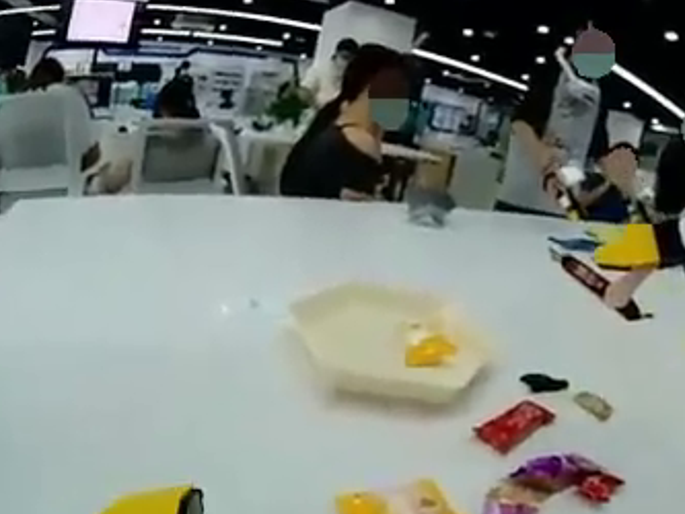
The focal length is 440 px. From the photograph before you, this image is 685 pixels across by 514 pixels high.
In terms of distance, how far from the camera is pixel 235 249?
2.253 feet

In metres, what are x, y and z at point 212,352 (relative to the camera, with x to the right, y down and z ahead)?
(-0.129, 0.090, 0.407)

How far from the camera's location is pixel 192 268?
59.5 centimetres

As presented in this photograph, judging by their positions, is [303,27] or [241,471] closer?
[241,471]

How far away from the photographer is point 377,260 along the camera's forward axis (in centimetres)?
72.7

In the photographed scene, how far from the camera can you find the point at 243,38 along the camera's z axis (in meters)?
5.755

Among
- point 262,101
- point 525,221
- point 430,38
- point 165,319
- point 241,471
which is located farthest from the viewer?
point 262,101

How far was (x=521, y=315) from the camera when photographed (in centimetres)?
58.1

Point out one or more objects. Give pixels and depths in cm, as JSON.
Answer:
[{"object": "small red packet", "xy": [513, 428], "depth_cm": 32.0}, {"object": "white table", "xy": [83, 338], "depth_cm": 38.9}, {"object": "pale container", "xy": [369, 342], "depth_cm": 45.2}]

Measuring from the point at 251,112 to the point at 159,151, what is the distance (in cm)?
471.2

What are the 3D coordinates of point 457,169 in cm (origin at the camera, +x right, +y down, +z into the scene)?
(127.5, -100.2, 475.1)

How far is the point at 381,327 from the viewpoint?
48.4 centimetres

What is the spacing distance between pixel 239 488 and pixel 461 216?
103.4 cm

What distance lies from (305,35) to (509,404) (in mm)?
6420

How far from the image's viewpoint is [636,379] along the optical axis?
1.401 feet

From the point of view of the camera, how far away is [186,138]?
165.9 centimetres

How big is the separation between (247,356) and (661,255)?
36.3 centimetres

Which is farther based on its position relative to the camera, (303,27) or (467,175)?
(303,27)
